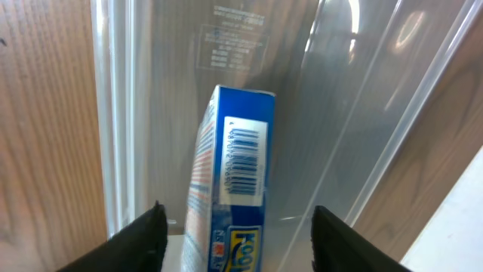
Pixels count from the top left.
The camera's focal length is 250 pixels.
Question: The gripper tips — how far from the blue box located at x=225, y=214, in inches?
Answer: 0.3 inches

